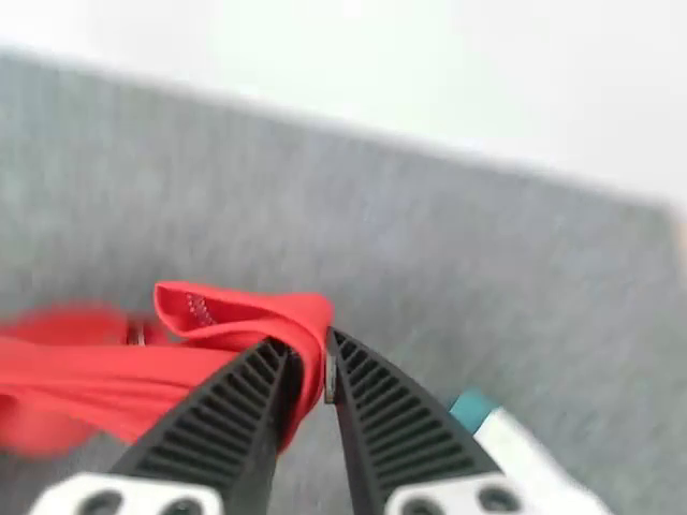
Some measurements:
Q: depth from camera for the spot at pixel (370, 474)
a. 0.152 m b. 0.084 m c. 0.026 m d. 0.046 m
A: b. 0.084 m
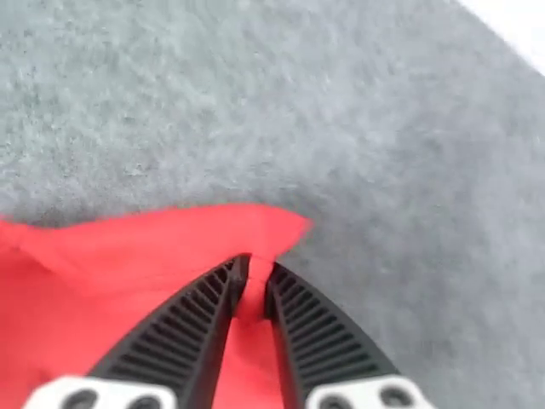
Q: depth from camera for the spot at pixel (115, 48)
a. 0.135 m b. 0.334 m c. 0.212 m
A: c. 0.212 m
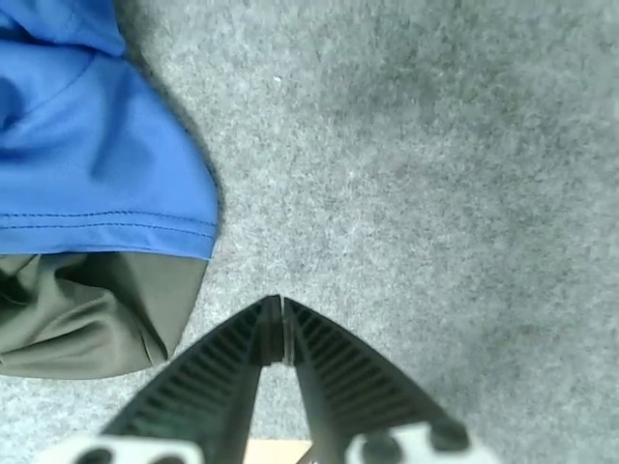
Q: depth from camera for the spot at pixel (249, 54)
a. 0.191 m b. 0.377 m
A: a. 0.191 m
